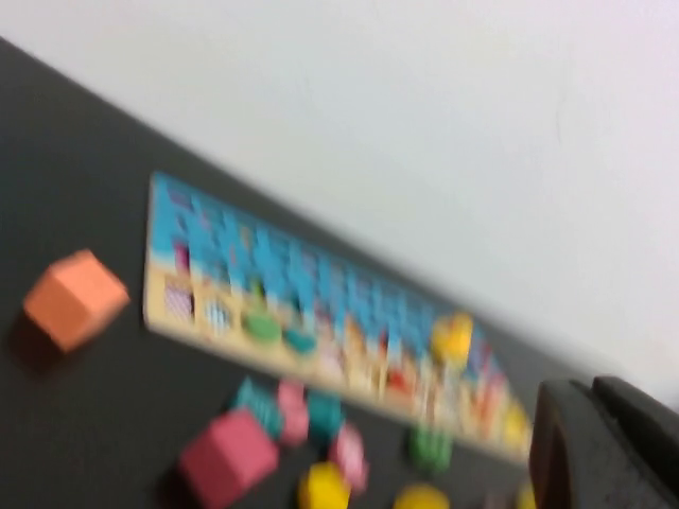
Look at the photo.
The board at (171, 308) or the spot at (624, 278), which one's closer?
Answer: the board at (171, 308)
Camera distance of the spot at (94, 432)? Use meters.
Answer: 0.363 meters
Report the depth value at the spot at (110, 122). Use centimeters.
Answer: 61.9 centimeters
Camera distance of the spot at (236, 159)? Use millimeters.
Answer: 731 millimeters
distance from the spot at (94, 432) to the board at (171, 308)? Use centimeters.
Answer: 13.1 centimeters
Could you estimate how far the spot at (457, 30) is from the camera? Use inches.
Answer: 27.4 inches
